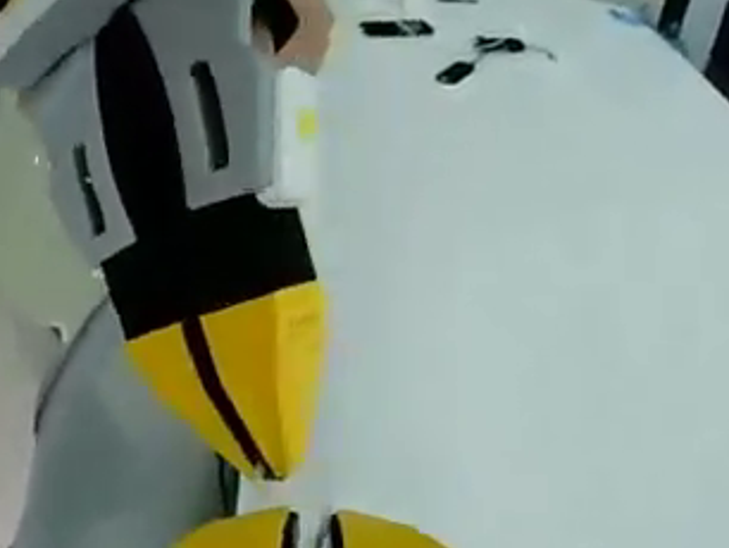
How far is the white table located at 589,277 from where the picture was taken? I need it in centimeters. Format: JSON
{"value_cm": 61.3}

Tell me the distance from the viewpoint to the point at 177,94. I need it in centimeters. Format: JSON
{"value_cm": 10.8}

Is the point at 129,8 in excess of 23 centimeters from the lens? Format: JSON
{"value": false}

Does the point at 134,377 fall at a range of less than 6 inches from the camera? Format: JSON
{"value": false}

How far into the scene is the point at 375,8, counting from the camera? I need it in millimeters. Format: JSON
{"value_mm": 1168}

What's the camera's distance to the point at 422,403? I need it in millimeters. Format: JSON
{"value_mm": 485}

